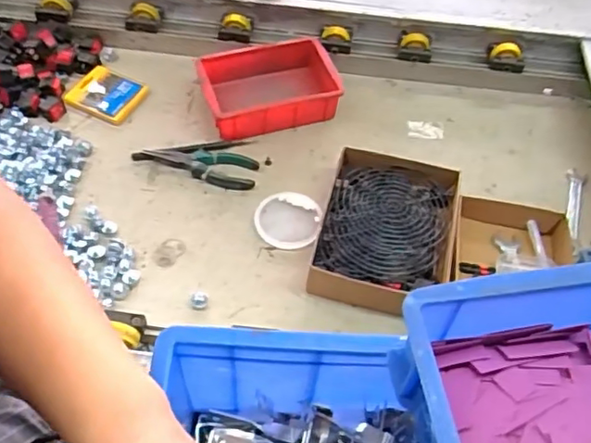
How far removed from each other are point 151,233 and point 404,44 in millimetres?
502

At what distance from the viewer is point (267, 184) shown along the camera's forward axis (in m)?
0.82

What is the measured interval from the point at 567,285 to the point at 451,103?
604 millimetres

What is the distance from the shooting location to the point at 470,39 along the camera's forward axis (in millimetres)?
948

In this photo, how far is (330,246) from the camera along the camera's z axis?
714 mm

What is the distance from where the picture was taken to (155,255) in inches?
29.24

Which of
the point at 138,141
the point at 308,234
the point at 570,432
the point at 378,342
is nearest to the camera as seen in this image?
the point at 570,432

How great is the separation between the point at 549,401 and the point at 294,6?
30.00 inches

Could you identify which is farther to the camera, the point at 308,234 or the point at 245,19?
the point at 245,19

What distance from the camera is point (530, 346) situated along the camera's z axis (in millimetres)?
418

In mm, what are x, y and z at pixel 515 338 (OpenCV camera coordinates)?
(158, 84, 422)

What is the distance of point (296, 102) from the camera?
853 millimetres

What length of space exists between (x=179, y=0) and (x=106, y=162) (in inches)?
12.26

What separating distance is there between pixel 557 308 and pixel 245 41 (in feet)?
2.29

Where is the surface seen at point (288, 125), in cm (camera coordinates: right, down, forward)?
(-1.0, -14.4, 88.2)

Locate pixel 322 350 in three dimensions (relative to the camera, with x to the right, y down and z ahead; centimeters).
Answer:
(2.1, 9.7, 44.2)

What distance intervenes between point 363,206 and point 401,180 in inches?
2.93

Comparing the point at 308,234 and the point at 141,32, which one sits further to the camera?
the point at 141,32

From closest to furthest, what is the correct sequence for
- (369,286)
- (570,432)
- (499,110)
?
(570,432) → (369,286) → (499,110)

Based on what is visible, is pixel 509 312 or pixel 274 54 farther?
pixel 274 54

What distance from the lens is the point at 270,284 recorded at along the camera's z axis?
725 mm

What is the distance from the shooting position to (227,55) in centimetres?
90.4

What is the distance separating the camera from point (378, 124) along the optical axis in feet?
2.95
